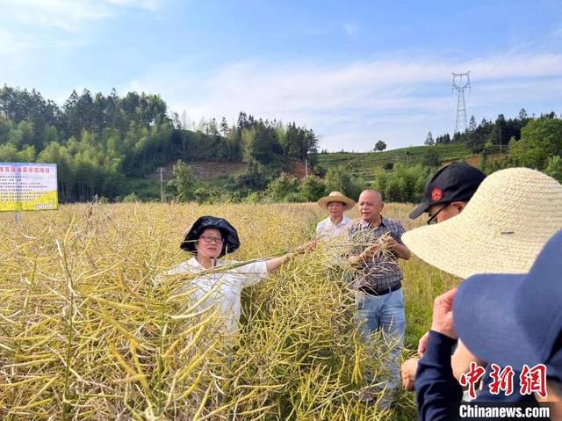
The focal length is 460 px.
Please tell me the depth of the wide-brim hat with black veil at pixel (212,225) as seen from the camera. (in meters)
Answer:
~2.742 m
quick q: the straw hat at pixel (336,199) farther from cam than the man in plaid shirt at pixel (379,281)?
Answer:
Yes
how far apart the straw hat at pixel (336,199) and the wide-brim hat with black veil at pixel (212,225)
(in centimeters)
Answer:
~208.2 cm
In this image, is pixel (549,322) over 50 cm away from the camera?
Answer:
Yes
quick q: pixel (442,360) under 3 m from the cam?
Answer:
Yes
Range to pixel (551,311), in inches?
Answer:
~45.5 in
